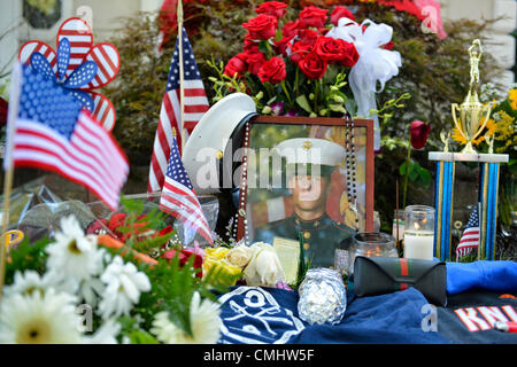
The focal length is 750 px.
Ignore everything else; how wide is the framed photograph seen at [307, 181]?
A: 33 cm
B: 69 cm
A
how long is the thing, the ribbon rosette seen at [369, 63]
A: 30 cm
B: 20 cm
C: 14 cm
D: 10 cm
A
